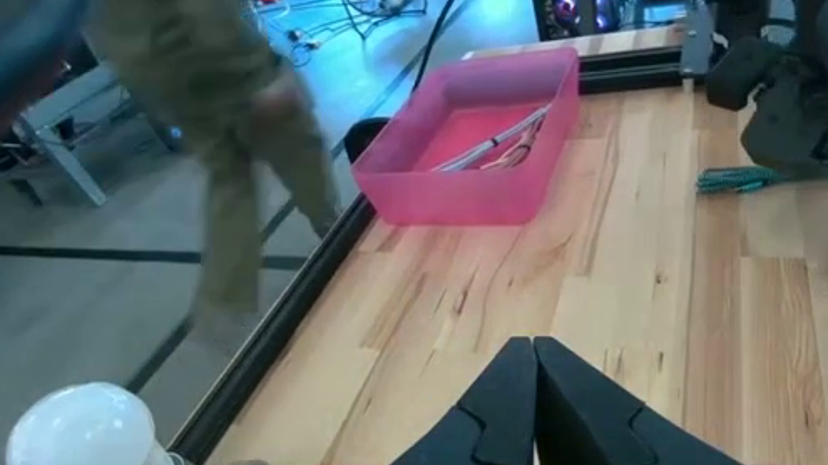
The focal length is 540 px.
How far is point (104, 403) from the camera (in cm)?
26.7
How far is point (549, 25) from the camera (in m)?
2.500
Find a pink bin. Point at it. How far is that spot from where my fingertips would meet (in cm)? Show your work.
Where the fingertips would meet: pixel (535, 366), depth ~ 11.0 cm
Pink bin: pixel (479, 96), depth ~ 71.3 cm
Forward = object depth - fingertip depth = 71.3 - 11.0 = 60.3 cm
Right of the fingertips ~ -1.8 cm
Down from the fingertips ~ -25.0 cm
Distance = sqrt(forward**2 + right**2 + down**2) = sqrt(60.3**2 + (-1.8)**2 + (-25.0)**2) = 65.3 cm
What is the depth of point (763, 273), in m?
0.398
